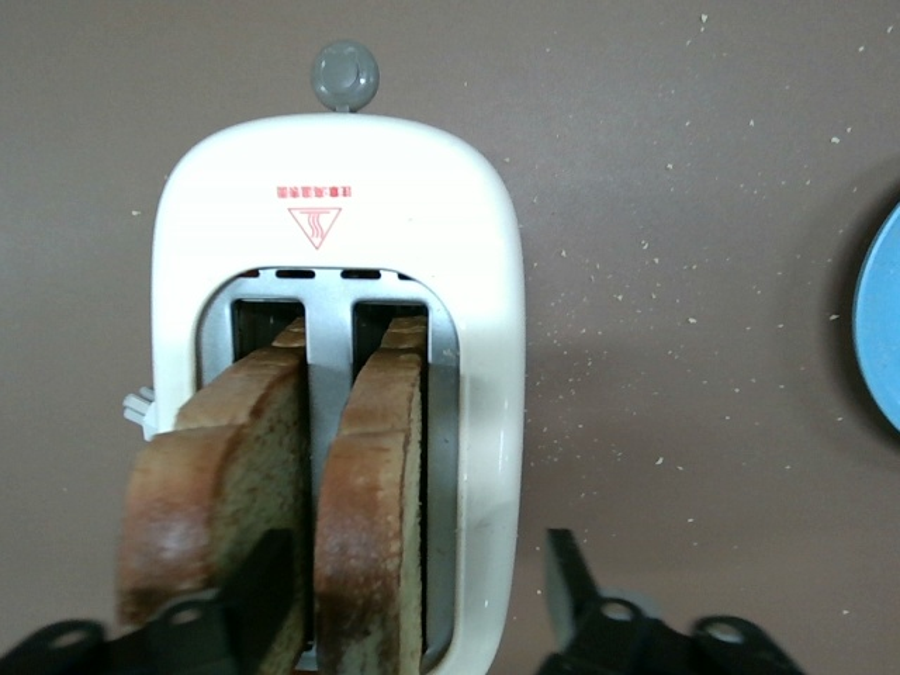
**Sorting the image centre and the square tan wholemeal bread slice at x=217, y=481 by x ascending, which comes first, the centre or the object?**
The object

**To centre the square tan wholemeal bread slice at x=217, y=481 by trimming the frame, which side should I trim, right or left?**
Right

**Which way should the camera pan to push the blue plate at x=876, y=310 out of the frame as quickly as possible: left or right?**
Left

